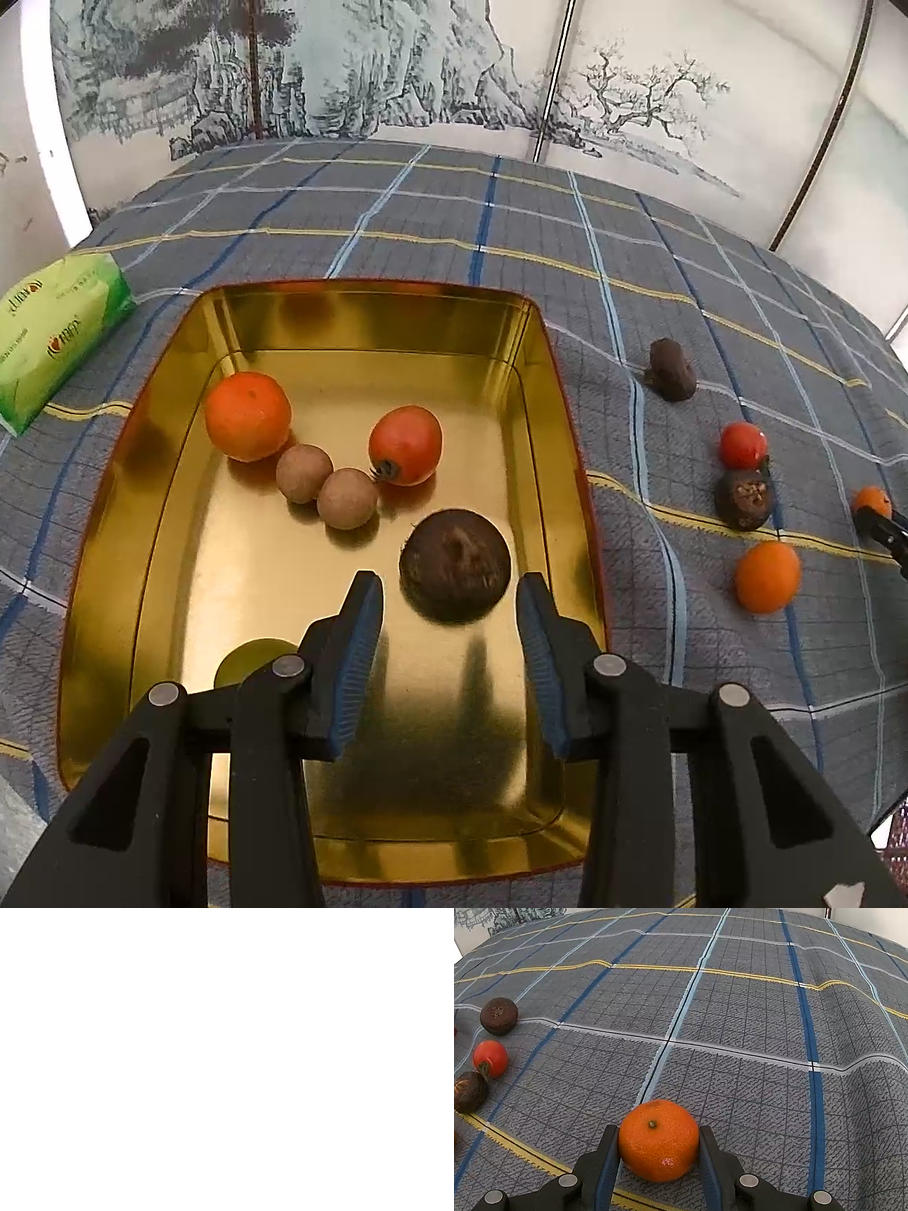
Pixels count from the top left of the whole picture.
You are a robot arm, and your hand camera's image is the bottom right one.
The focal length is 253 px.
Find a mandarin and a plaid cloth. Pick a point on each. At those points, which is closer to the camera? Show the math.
Mandarin: at (657, 1140), depth ≈ 10.3 cm
Plaid cloth: at (738, 1019), depth ≈ 18.9 cm
Depths: 10.3 < 18.9
Closer to the camera: mandarin
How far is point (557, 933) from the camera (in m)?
0.443
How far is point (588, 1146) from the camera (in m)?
0.135
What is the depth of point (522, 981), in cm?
30.5
